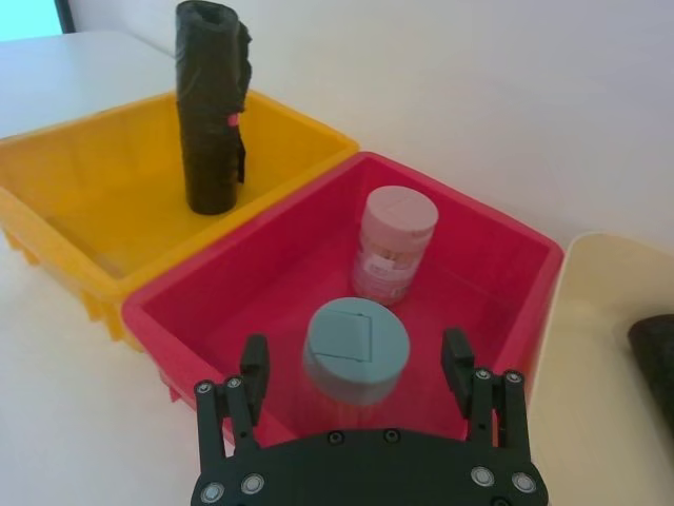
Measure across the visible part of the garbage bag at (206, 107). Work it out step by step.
Actual size ≈ 4.7 cm
Opposite edges: (178, 107), (243, 107)
Size in the image = 243 - 178 = 65 px
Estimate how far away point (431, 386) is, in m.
0.280
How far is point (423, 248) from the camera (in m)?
0.286
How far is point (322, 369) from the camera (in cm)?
18.7
